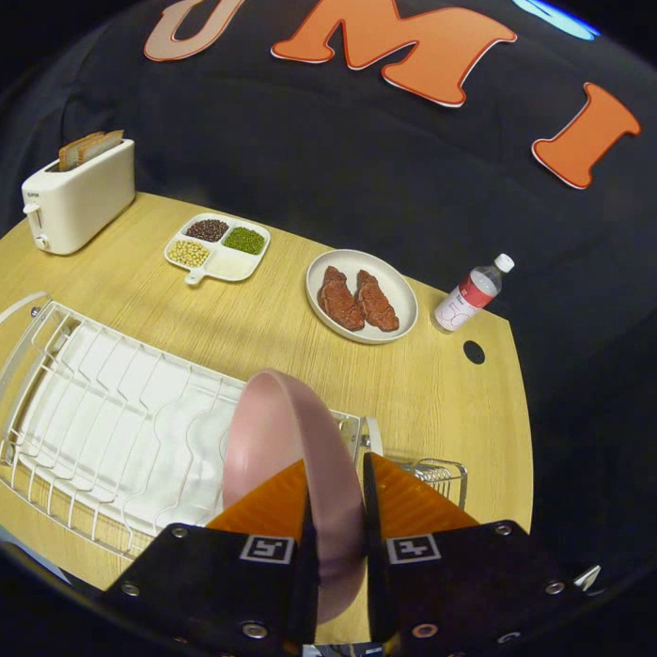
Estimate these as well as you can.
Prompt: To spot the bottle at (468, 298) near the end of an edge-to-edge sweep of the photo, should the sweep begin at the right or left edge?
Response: left

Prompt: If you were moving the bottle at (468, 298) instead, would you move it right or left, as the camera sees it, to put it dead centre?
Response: left

